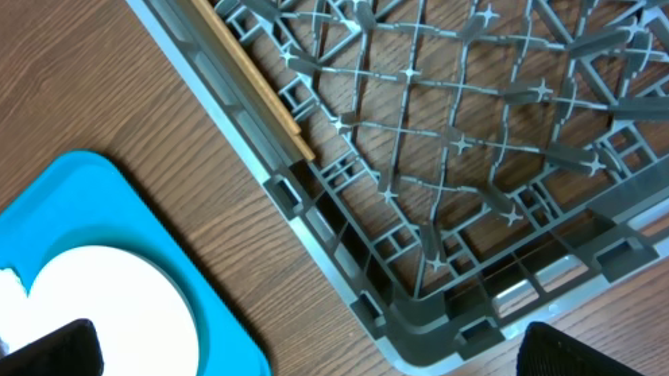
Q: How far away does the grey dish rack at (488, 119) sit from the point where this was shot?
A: 342 millimeters
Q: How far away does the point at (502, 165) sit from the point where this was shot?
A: 346 millimeters
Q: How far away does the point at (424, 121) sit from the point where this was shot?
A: 350 millimeters
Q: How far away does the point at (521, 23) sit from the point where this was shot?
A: 324 millimeters
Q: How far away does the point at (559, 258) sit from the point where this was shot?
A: 301 millimeters
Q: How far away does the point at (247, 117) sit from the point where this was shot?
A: 297 millimeters
